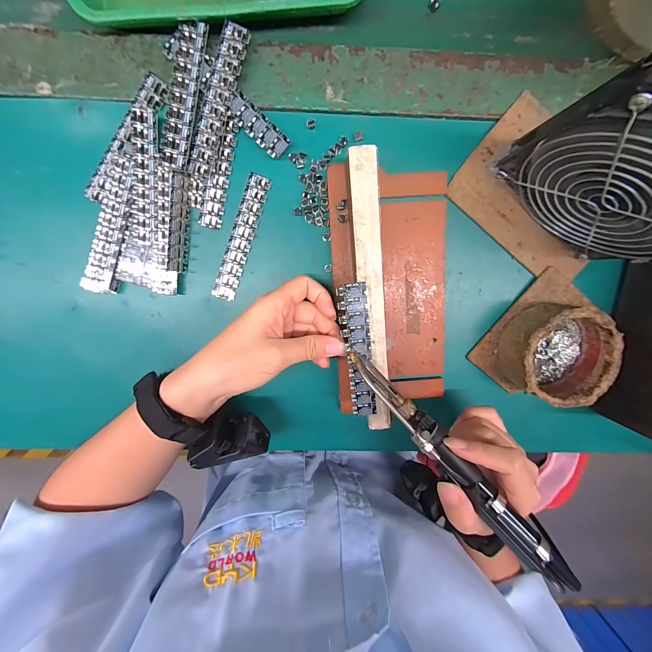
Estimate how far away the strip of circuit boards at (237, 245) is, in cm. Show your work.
Edge pixels: (261, 175), (221, 298)
Physical size across the view: about 11.2 cm
Size in pixels = sqrt((261 - 221)^2 + (298 - 175)^2) = 129 px
Focal length: about 280 px
Distance from the camera = focal length * physical size / size in pixels = 280 * 11.2 / 129 = 24.3 cm
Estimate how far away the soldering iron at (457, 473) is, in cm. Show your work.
Edge pixels: (349, 359), (580, 584)
Physical size across the view: about 22.4 cm
Size in pixels = sqrt((580 - 349)^2 + (584 - 359)^2) = 322 px
Distance from the camera = focal length * physical size / size in pixels = 280 * 22.4 / 322 = 19.5 cm
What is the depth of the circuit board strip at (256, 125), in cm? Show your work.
Edge pixels: (231, 100), (284, 152)
Physical size across the view: about 5.9 cm
Size in pixels = sqrt((284 - 231)^2 + (152 - 100)^2) = 74 px
Distance from the camera = focal length * physical size / size in pixels = 280 * 5.9 / 74 = 22.3 cm
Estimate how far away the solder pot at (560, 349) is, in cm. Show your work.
Edge pixels: (497, 350), (623, 350)
Physical size across the view: about 11.2 cm
Size in pixels = 623 - 497 = 126 px
Distance from the camera = focal length * physical size / size in pixels = 280 * 11.2 / 126 = 24.9 cm
